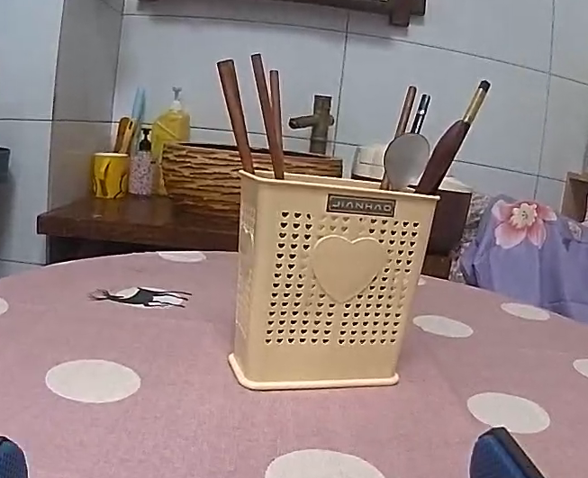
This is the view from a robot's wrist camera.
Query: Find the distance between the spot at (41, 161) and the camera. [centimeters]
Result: 101.4cm
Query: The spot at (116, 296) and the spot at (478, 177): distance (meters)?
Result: 1.162m
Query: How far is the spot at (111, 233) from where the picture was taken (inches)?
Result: 38.7in
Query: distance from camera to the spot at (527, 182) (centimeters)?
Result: 146.8cm
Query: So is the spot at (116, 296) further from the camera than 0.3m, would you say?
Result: yes
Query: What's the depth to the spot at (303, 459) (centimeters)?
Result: 31.2cm
